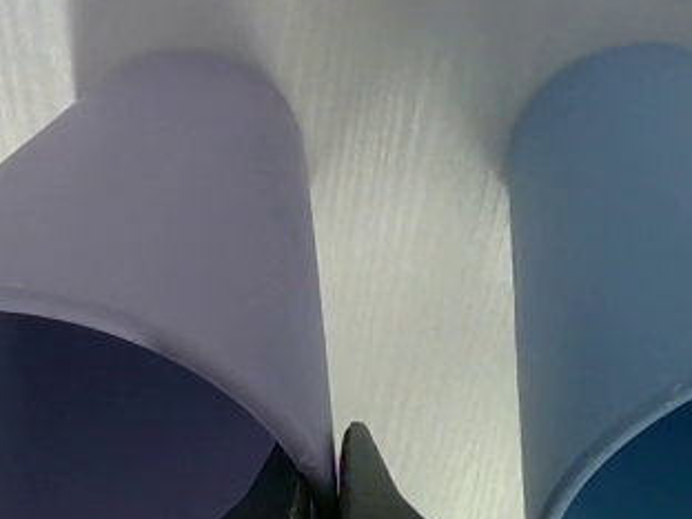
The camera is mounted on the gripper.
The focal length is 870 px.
<question>What's the depth of pixel <551, 511> in this frame? Use metres.</question>
<answer>From the viewpoint of this photo, pixel <551, 511> is 0.12 m away.</answer>
<question>What's the depth of pixel <185, 466> in this frame? Use metres.</question>
<answer>From the viewpoint of this photo, pixel <185, 466> is 0.18 m away.</answer>
<question>What's the depth of pixel <648, 336> in this frame? Use metres.</question>
<answer>From the viewpoint of this photo, pixel <648, 336> is 0.12 m away.</answer>
